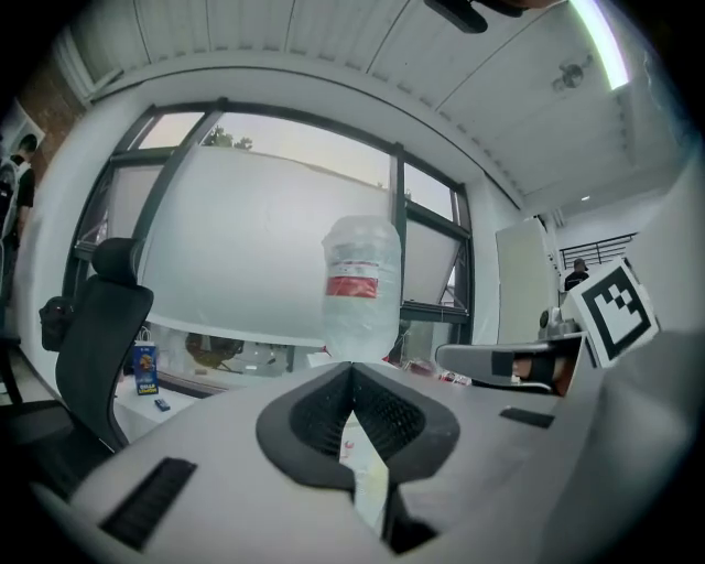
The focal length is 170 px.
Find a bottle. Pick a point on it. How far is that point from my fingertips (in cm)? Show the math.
Where the fingertips would meet: at (364, 358), depth ≈ 11.0 cm
Bottle: at (364, 247), depth ≈ 45.3 cm
Ahead = object depth − fingertip depth = 45.3 − 11.0 = 34.3 cm
Right of the fingertips ≈ 2.4 cm
Down from the fingertips ≈ -15.0 cm
Straight-line distance = √(ahead² + right² + down²) = √(34.3² + 2.4² + (-15.0)²) = 37.5 cm
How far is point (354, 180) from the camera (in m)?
1.133
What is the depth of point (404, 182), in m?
1.221
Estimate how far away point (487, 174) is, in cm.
136.5
